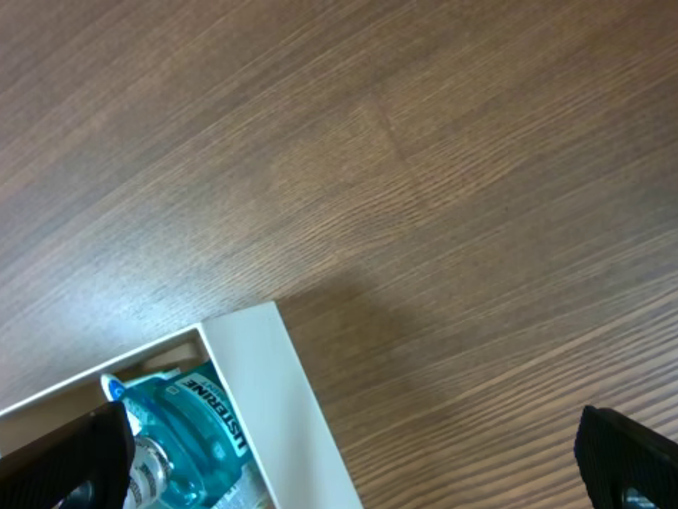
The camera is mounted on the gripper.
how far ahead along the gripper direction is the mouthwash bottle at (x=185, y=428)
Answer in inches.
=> ~4.2 in.
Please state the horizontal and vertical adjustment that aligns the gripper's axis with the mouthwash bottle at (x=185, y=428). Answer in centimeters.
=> Left by 9.4 cm; down by 10.8 cm.
